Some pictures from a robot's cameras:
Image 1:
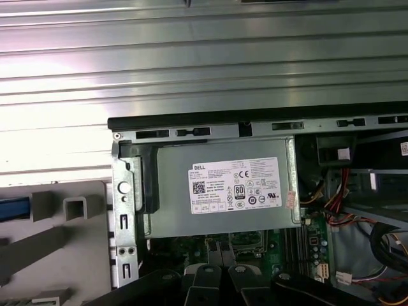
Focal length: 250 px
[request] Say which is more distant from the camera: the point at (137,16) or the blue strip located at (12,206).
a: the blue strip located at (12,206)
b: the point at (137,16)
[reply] b
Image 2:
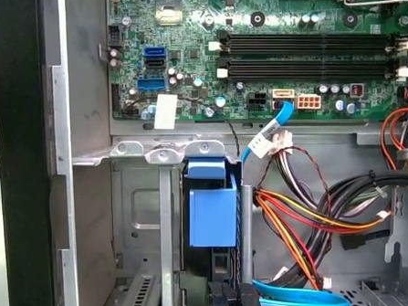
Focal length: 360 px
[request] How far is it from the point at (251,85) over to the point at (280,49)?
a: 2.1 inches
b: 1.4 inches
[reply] b
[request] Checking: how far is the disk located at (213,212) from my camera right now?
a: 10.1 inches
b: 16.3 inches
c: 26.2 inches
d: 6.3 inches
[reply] d
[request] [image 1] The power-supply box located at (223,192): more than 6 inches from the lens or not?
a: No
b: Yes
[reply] b
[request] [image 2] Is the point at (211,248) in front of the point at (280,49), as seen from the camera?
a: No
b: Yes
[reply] b
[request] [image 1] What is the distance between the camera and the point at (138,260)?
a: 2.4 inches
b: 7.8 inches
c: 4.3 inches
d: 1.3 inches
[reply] b
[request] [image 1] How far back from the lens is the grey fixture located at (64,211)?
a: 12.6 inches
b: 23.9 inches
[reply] a
